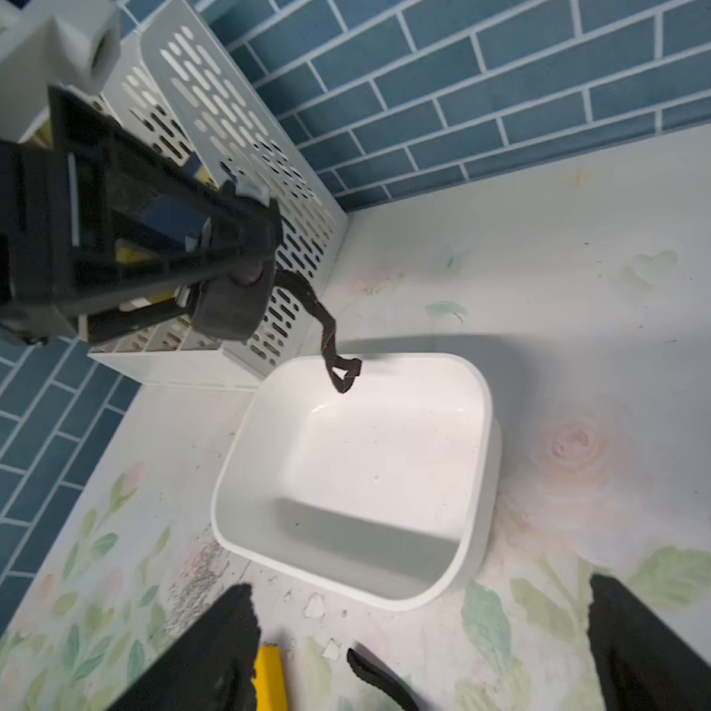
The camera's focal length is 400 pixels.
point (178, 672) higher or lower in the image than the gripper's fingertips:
lower
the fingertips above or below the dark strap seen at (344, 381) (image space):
below
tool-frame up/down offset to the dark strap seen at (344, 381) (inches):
down: 3
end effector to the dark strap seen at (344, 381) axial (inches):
10
